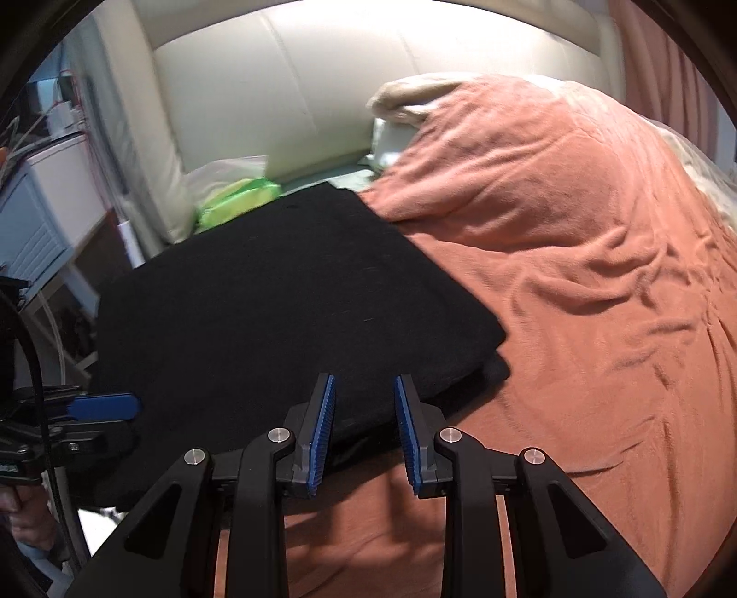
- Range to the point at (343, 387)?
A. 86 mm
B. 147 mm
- B
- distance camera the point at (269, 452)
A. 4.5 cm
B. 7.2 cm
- B
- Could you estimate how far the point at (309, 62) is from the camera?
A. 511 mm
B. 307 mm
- B
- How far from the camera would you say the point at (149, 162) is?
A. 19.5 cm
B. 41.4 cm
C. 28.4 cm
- C
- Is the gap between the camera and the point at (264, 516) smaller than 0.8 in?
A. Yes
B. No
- B
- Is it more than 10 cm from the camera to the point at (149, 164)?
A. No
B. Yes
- B
